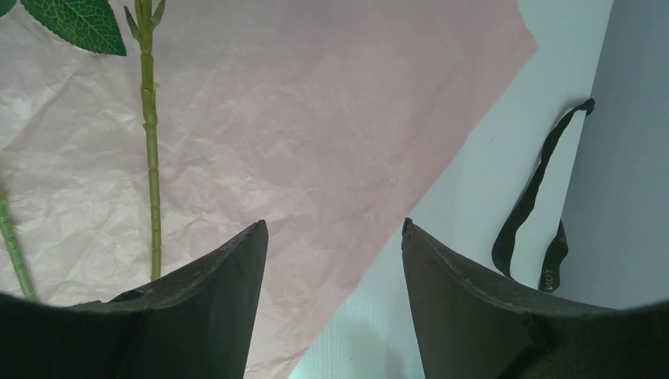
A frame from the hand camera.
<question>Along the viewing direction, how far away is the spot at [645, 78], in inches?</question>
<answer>16.2 in.</answer>
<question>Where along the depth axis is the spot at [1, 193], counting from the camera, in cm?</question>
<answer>18.9 cm.</answer>
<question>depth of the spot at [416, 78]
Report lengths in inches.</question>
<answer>11.7 in.</answer>
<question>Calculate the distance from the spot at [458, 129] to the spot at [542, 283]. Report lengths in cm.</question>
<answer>30.6 cm.</answer>
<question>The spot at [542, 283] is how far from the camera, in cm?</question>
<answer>49.0 cm.</answer>
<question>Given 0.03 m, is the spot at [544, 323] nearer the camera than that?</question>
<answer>No.</answer>
